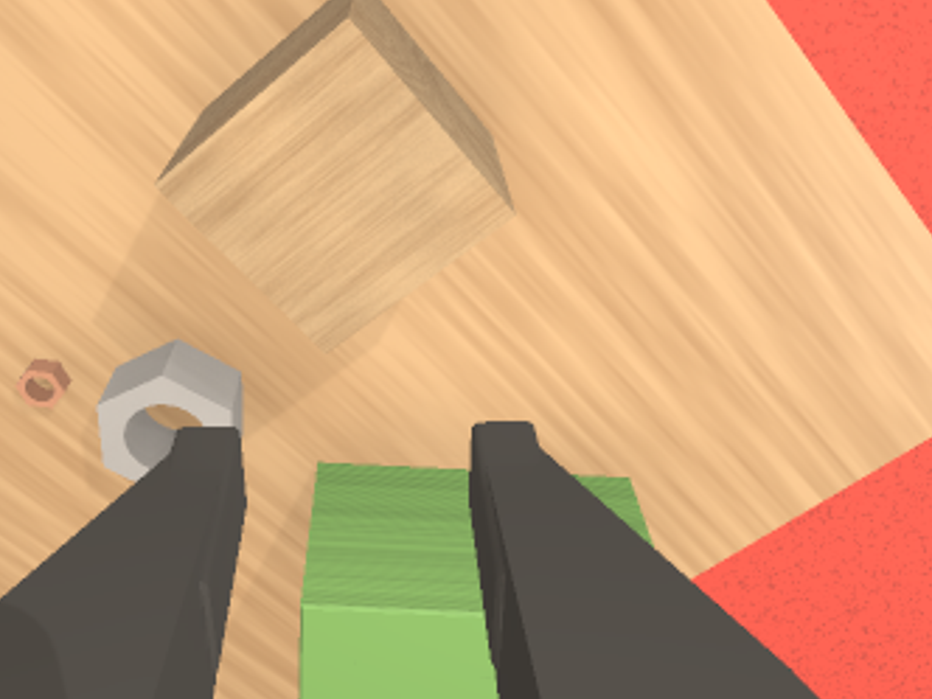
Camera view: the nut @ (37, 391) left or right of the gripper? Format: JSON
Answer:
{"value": "left"}
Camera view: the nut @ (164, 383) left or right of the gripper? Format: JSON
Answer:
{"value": "left"}
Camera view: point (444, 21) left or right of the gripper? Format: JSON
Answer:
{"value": "right"}
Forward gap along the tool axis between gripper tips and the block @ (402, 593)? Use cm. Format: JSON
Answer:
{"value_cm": 9.1}
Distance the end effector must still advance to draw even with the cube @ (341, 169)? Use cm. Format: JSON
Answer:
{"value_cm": 9.2}
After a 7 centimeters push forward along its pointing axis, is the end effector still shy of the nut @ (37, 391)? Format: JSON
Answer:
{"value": true}
